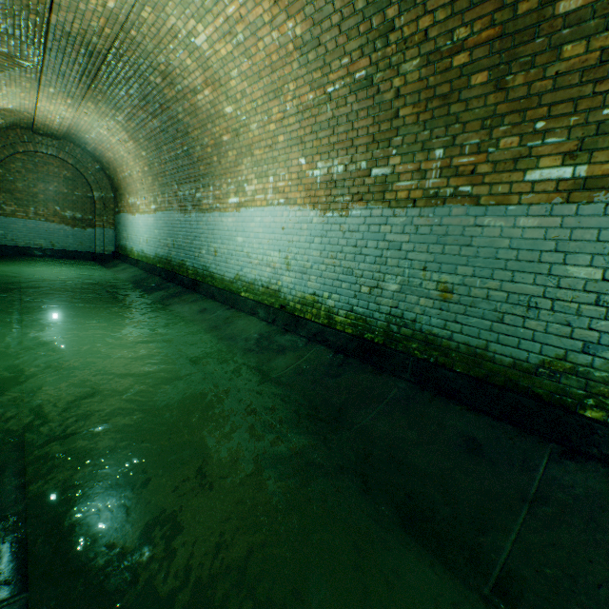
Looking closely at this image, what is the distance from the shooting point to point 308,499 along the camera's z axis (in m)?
2.10

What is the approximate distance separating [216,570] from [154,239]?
974 cm

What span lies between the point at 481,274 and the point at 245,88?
4405 millimetres

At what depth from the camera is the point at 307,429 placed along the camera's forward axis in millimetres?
2693

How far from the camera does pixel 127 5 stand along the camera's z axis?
4.24m

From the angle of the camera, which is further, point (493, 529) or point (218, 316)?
point (218, 316)

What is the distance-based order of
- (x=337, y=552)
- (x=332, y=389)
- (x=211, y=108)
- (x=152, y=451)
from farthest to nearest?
(x=211, y=108) > (x=332, y=389) > (x=152, y=451) > (x=337, y=552)

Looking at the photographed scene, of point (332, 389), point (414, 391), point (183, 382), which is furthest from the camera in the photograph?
point (183, 382)

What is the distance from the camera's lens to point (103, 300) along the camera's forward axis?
7184mm

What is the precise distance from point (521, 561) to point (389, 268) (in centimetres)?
260

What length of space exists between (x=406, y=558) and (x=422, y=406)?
1320 millimetres

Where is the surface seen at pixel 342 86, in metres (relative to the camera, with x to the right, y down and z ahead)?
(0.45, -2.59, 3.61)

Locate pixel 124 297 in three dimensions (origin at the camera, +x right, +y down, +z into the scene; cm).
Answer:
(-424, -17, 716)

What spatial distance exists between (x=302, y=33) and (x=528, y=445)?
4.76 metres

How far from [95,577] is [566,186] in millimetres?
3854

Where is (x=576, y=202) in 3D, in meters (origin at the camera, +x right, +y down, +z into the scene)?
(2.06, -0.77, 2.31)

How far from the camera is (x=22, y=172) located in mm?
11523

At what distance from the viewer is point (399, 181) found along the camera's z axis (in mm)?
3359

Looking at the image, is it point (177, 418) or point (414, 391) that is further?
point (414, 391)

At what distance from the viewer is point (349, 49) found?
131 inches

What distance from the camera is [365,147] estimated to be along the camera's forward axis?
3621 mm

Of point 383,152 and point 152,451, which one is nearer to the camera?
point 152,451

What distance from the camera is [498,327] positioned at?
2.72m
